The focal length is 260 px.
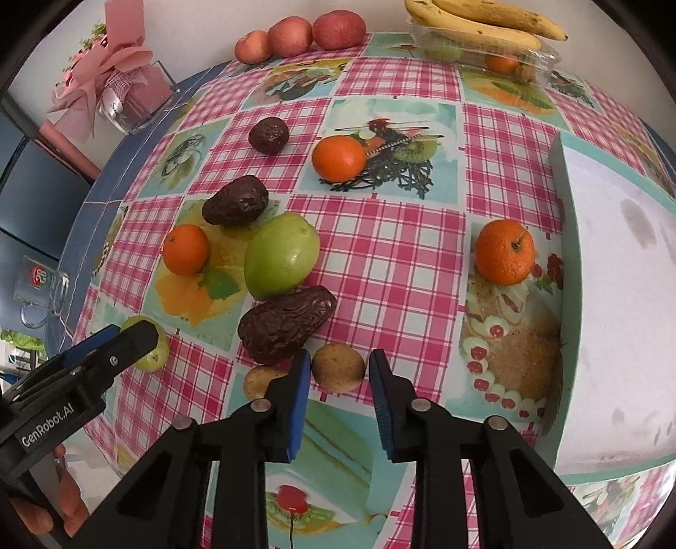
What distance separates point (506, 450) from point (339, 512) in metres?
0.114

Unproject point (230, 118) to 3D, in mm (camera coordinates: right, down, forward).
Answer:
(-128, -208, 245)

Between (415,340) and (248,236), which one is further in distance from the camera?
(248,236)

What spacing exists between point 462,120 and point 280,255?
0.189m

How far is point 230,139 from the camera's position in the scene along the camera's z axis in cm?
22.9

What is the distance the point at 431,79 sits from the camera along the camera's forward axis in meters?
0.189

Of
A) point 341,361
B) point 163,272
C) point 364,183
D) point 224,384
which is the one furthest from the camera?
point 163,272

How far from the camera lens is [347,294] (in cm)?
15.1

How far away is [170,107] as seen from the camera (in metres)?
0.345

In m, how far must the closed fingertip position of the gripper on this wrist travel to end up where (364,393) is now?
0.024

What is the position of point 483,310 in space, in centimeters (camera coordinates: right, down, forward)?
(8.3, 1.1, 13.0)

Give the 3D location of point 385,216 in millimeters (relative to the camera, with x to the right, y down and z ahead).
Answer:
(31, -47, 159)

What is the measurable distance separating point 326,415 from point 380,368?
0.057m

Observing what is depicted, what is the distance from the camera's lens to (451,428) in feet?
0.208

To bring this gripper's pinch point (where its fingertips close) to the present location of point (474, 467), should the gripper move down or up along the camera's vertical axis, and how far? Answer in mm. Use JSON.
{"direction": "down", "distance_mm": 19}

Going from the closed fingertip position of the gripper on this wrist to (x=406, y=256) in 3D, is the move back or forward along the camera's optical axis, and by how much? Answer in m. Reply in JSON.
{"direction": "forward", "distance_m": 0.020}

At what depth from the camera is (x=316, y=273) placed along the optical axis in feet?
0.523

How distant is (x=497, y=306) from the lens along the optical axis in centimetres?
12.8

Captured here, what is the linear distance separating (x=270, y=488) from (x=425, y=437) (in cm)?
12.1

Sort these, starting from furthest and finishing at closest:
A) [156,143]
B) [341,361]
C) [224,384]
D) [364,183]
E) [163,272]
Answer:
[156,143]
[163,272]
[364,183]
[224,384]
[341,361]

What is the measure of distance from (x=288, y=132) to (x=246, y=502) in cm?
23.4

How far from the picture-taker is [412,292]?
0.143m

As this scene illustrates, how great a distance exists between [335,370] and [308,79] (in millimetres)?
313

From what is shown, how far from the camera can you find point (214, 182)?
21.2cm

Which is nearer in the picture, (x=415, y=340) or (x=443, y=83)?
(x=415, y=340)

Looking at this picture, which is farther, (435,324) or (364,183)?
(364,183)

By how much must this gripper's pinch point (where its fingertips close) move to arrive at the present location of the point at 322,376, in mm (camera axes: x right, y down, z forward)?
(-8, 4, -11)
